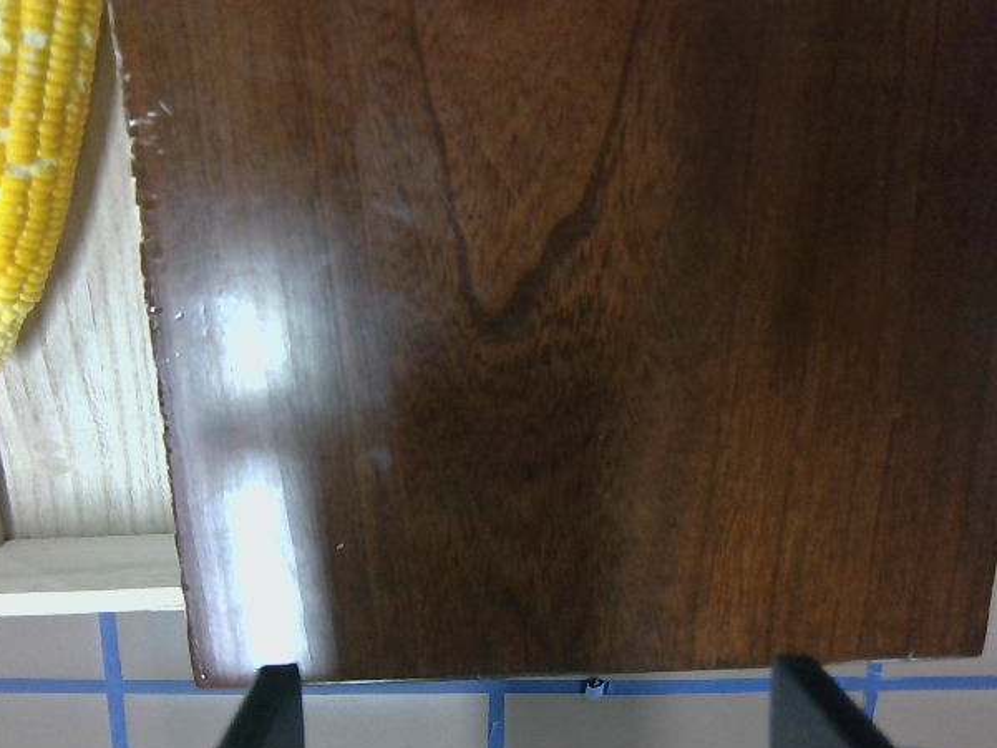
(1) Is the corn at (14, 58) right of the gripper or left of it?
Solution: Should be left.
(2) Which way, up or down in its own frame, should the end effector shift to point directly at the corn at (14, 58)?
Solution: It's up in the gripper's frame.
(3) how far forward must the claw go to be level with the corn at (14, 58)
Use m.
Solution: 0.100m ahead.
